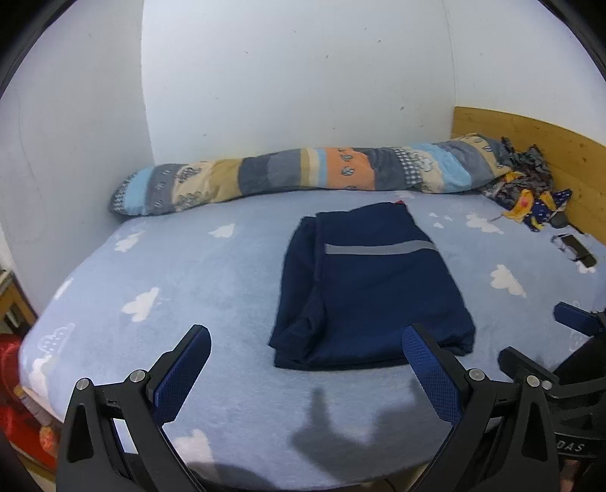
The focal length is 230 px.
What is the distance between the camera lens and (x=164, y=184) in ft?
2.674

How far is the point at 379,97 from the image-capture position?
1078 mm

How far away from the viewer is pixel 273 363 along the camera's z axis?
286 millimetres

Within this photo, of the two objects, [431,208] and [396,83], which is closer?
[431,208]

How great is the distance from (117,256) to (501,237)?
3.828ft

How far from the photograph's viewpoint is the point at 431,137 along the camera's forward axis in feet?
3.969

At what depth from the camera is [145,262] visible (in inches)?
21.43

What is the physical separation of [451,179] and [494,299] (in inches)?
24.14

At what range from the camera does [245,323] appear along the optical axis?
1.164 feet

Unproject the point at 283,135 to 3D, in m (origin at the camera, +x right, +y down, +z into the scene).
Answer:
(-0.116, -0.683, 1.200)

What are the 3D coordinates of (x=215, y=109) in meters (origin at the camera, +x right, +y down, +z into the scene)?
(-0.498, -0.827, 1.072)

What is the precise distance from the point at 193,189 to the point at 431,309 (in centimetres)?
88.1

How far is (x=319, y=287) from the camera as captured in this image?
1.003 feet

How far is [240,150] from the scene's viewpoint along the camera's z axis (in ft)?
4.028

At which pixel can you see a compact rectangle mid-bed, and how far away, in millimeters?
(170,273), 491 millimeters

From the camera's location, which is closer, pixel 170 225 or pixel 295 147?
pixel 170 225

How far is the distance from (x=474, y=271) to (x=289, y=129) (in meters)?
1.166

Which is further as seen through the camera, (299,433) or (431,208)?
(431,208)
